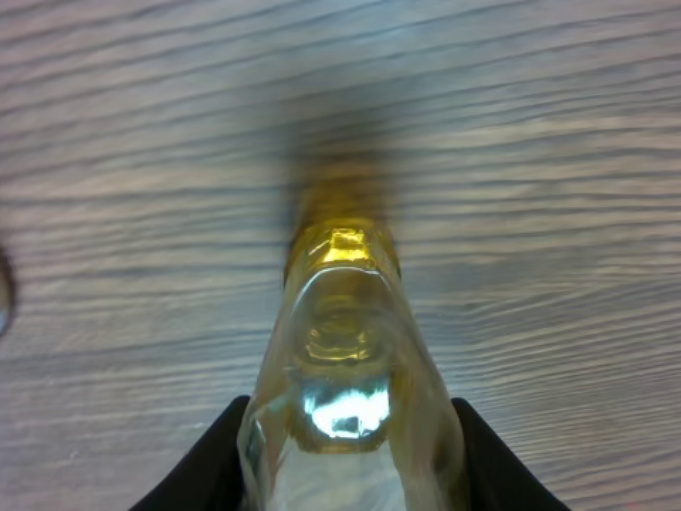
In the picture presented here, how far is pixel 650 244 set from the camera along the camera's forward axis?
0.611 ft

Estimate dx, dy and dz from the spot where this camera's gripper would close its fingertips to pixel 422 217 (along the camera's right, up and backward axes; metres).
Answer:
(0.028, 0.050, -0.089)

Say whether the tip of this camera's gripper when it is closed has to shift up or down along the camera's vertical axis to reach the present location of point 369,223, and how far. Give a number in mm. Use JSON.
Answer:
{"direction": "up", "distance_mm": 47}

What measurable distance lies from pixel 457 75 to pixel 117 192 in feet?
0.449

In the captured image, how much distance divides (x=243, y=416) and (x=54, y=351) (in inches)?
6.30

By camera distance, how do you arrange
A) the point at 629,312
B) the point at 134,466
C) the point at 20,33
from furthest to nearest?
the point at 134,466
the point at 629,312
the point at 20,33

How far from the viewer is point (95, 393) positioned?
0.686 ft

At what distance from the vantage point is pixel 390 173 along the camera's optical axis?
0.179m

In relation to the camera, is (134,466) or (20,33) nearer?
(20,33)

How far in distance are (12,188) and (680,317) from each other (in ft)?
0.928

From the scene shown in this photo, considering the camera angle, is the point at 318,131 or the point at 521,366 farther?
the point at 521,366

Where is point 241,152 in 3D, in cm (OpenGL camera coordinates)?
(-3.7, 3.9, -17.7)

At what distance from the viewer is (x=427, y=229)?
0.185 m

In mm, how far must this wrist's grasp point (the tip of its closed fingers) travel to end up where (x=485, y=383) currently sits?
130

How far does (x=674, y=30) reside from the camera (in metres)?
0.162

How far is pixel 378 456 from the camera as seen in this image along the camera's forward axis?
6.9cm

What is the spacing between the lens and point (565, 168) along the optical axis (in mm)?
177

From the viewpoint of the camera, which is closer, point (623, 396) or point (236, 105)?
point (236, 105)

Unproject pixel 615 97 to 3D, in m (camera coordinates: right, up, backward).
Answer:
(0.105, 0.061, -0.169)

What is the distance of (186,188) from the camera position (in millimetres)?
181

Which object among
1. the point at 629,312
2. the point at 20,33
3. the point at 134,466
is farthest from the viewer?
the point at 134,466

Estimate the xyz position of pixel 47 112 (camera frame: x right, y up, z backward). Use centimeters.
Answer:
(-10.7, 5.2, -17.3)

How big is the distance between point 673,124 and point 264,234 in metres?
0.167

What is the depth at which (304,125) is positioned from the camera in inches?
6.83

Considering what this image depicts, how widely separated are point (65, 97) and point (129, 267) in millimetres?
67

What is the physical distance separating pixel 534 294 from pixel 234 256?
5.01 inches

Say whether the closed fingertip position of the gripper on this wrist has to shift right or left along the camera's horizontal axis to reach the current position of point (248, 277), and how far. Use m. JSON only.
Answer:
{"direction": "left", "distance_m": 0.043}
